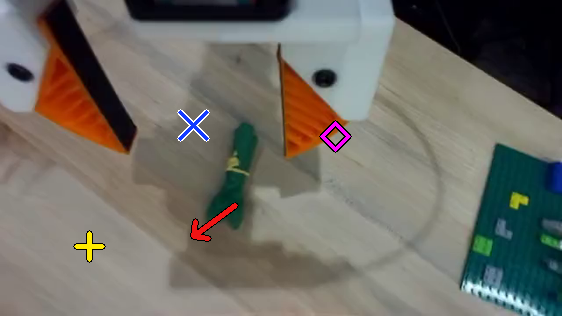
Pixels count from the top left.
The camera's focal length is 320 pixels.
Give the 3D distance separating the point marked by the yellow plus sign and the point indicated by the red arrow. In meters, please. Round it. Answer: 0.10 m
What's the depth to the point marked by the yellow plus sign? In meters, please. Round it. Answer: 0.30 m
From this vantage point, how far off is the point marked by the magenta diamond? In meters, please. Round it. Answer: 0.34 m
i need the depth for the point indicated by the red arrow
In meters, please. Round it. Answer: 0.31 m
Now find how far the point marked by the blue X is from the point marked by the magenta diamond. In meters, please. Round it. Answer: 0.15 m
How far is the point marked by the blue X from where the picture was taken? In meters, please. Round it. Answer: 0.33 m
